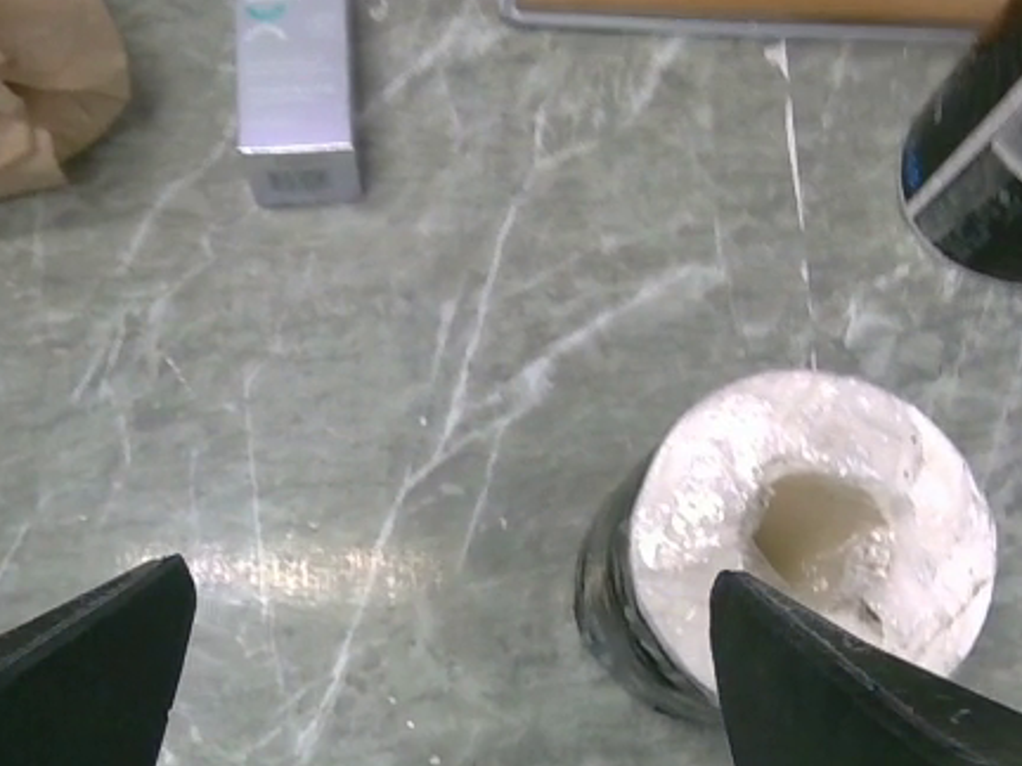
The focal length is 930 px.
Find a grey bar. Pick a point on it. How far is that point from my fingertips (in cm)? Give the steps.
Where the fingertips would meet: pixel (447, 589), depth ≈ 14.9 cm
Grey bar: pixel (301, 48), depth ≈ 35.2 cm
Forward = object depth - fingertip depth = 35.2 - 14.9 = 20.3 cm
Right of the fingertips ≈ -6.4 cm
Down from the fingertips ≈ -18.2 cm
Straight-line distance = √(forward² + right² + down²) = √(20.3² + (-6.4)² + (-18.2)²) = 28.0 cm
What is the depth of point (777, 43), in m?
0.407
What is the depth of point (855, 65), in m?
0.406
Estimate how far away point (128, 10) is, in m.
0.398
